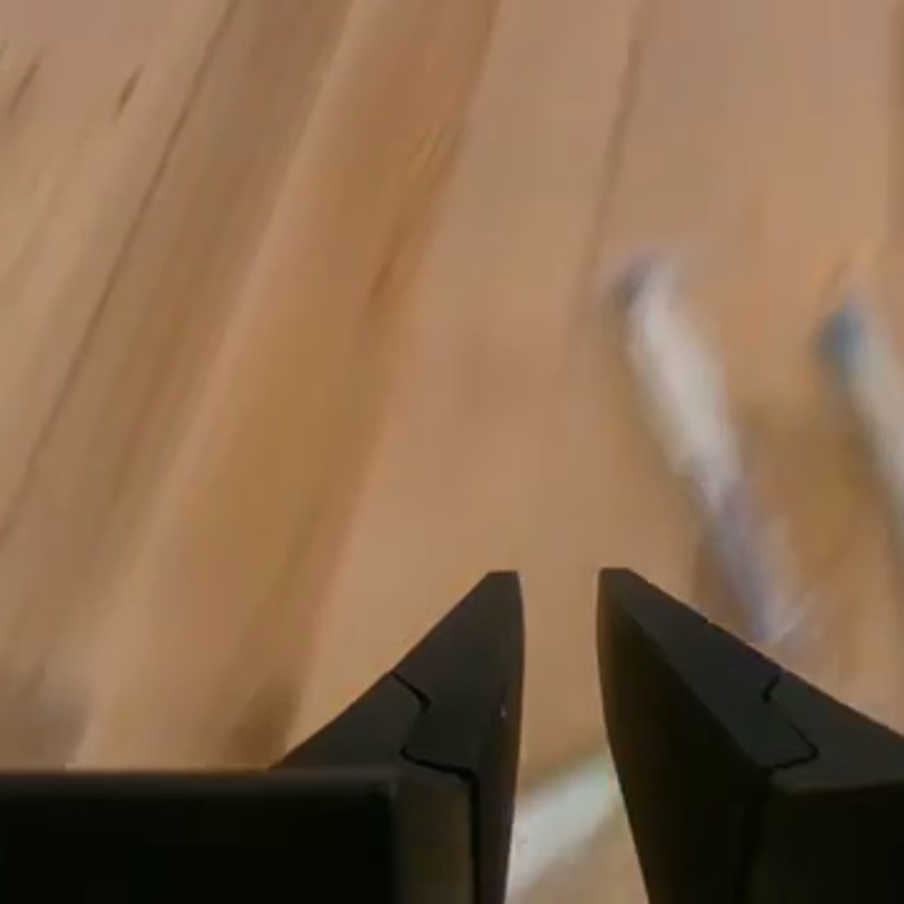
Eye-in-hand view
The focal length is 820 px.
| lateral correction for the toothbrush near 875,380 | Right |
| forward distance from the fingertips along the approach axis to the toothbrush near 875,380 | 127 mm |
